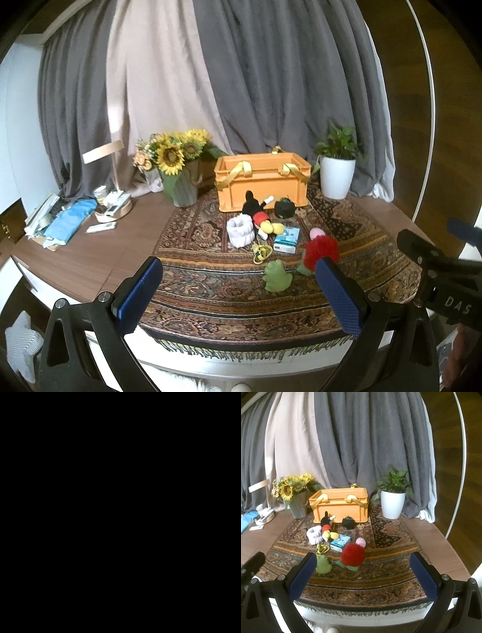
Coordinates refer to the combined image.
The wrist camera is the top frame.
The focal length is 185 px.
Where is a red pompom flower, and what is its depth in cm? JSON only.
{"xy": [321, 248], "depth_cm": 33.4}
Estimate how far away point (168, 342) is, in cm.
23.8
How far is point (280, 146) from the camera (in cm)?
69.4
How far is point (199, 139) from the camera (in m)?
0.598
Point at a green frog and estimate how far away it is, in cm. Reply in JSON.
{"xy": [275, 276], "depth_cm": 32.5}
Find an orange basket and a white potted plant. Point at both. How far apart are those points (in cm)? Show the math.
Orange basket: pixel (262, 180), depth ≈ 55.2 cm
White potted plant: pixel (337, 174), depth ≈ 57.9 cm
Offset across the image ≈ 27.7 cm
Depth offset = 57.9 − 55.2 = 2.7 cm
Total distance = √(offset across the image² + depth offset²) = √(27.7² + 2.7²) = 27.8 cm
